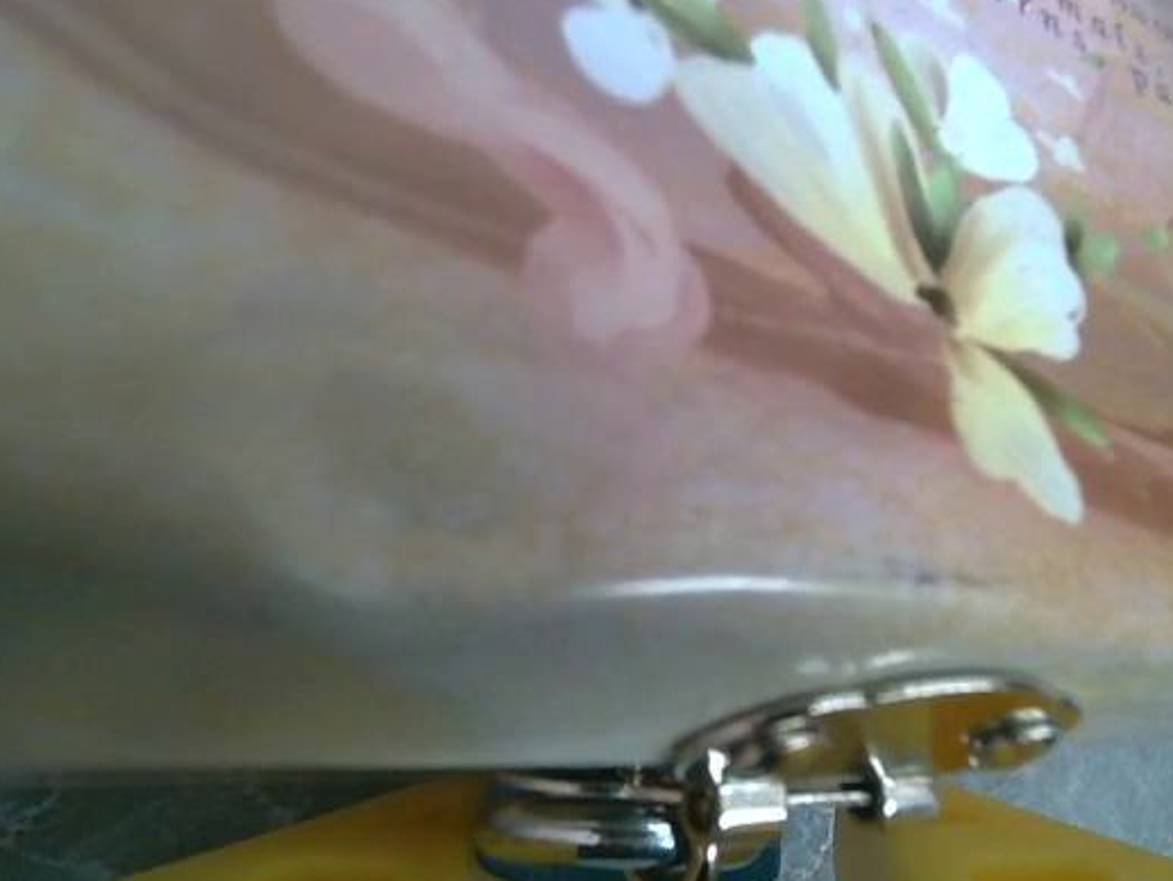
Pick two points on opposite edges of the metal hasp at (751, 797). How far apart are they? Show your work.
True size ≈ 4.3 cm
Edges: (511, 862), (1076, 711)
Apparent size = √((1076 − 511)² + (862 − 711)²) = 585 px
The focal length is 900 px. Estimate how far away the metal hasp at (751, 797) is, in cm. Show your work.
Depth = focal length × true size ÷ apparent size = 900 × 4.3 ÷ 585 = 6.6 cm
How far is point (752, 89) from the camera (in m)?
0.06
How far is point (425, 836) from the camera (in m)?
0.07
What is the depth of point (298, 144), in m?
0.04
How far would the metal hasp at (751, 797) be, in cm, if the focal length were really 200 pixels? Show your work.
Depth = focal length × true size ÷ apparent size = 200 × 4.3 ÷ 585 = 1.5 cm
